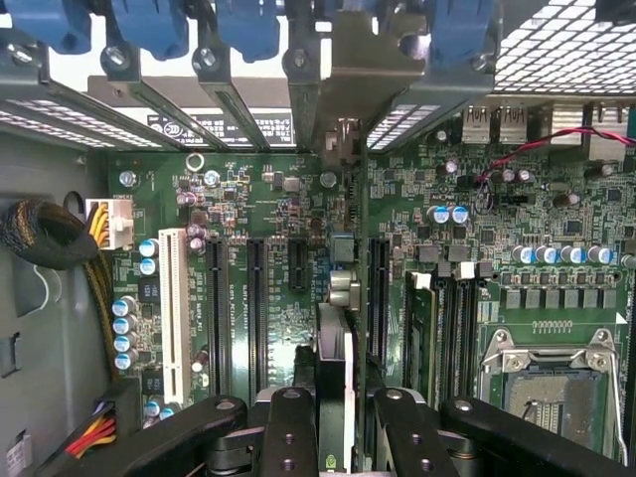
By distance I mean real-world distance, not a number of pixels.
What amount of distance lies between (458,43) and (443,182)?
12.7 centimetres

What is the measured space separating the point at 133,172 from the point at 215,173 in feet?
0.13

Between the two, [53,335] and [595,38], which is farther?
[53,335]

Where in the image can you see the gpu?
(336,357)

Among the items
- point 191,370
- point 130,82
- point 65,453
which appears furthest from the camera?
point 191,370

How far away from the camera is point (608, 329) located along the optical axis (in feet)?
0.69

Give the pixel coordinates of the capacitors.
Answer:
(460, 214)

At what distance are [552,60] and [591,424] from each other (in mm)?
196

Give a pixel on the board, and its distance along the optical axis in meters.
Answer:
[498, 248], 0.204 meters

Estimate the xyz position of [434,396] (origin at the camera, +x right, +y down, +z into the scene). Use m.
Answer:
(0.062, 0.081, 0.205)

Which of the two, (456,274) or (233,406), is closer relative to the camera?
(233,406)

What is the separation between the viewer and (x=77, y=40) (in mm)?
80

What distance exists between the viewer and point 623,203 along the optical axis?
0.668 ft

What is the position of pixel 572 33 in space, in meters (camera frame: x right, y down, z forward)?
(0.070, -0.057, 0.105)

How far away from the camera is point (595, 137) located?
0.560ft

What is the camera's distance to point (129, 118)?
12.8 cm

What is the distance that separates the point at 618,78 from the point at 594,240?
0.10m

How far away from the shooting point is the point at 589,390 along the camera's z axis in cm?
21.0

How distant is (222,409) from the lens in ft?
0.32

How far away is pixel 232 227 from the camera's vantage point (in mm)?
199
